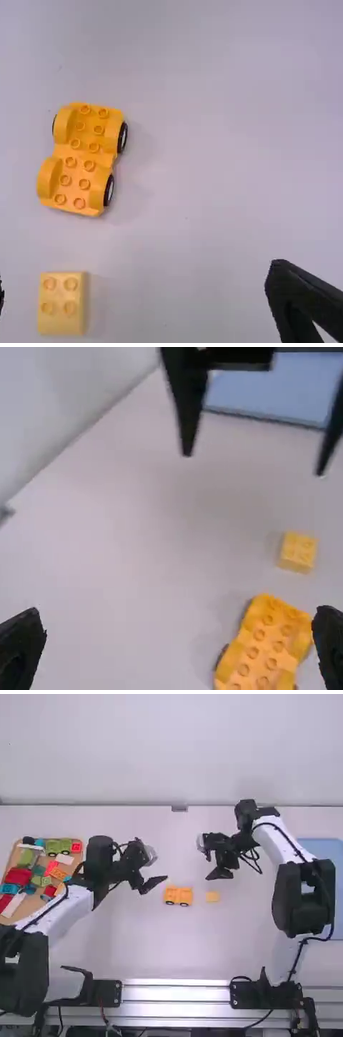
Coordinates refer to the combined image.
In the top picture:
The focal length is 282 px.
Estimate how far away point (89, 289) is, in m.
0.23
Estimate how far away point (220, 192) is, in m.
0.24
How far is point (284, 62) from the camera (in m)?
0.27
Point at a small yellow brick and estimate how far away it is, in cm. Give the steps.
Location: (63, 303)
Edge pixels: (38, 302), (87, 304)
Apparent size = sqrt((87 - 38)**2 + (304 - 302)**2) = 49 px
Actual size ~ 3.6 cm
Depth = focal length * actual size / apparent size = 282 * 3.6 / 49 = 20.7 cm
